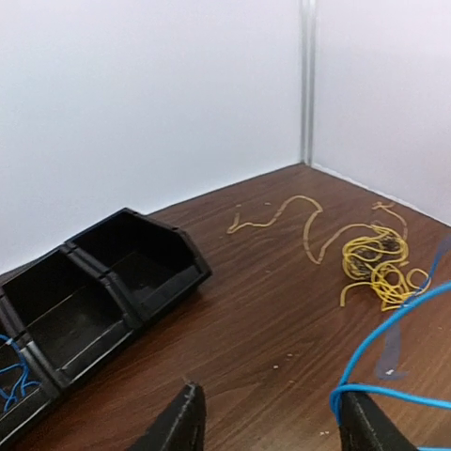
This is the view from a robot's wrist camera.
(1) Which way does the black three-part bin @ <78, 323> travel if it's shoved inward, toward the photo's middle, right or left?
A) left
B) right
Solution: B
(2) Does a rightward nudge carry the black plastic divided bin @ <149, 257> toward the centre or away from the centre of the image?
A) away from the centre
B) toward the centre
Solution: B
